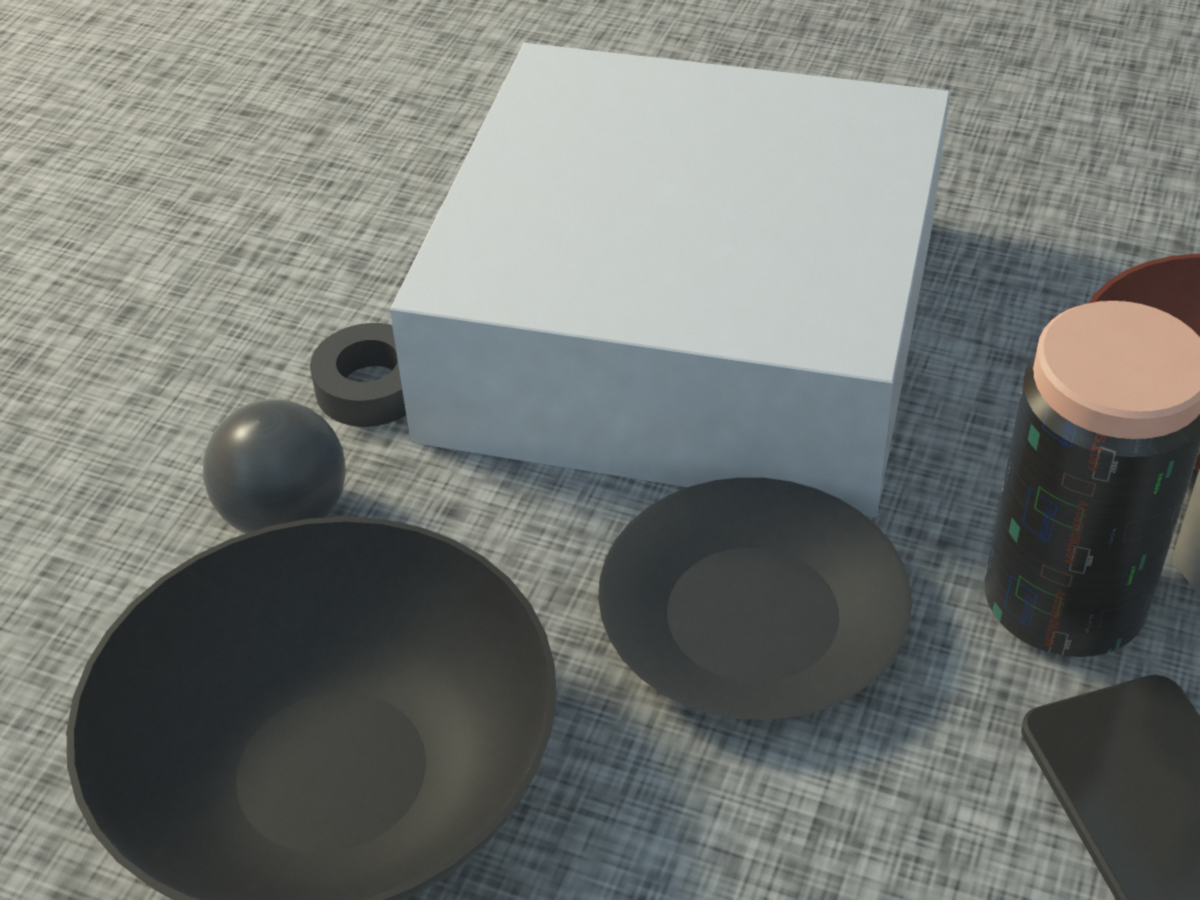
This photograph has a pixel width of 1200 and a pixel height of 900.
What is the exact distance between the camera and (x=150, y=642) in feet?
2.459

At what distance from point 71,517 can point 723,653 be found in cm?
32.9

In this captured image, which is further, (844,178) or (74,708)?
(844,178)

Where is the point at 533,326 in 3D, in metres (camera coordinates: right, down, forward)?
(-0.031, -0.057, 0.804)

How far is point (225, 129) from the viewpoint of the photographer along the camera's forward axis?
1077 millimetres

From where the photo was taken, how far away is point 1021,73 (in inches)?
42.94

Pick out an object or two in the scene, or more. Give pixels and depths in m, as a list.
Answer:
- jar (1095, 477): 0.688 m

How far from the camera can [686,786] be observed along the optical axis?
0.735 meters

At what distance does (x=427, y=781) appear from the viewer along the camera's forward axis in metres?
0.736

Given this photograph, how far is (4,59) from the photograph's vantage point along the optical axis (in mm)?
1139

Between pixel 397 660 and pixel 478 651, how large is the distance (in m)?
0.041

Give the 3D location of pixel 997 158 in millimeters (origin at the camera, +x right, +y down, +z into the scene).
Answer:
(235, -173, 1031)

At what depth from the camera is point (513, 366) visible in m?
0.824

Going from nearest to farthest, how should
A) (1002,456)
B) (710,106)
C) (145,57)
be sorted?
1. (1002,456)
2. (710,106)
3. (145,57)

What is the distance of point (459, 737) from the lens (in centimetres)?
74.8

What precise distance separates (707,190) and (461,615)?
0.838 feet

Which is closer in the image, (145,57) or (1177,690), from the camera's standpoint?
(1177,690)

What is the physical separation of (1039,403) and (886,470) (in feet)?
0.556
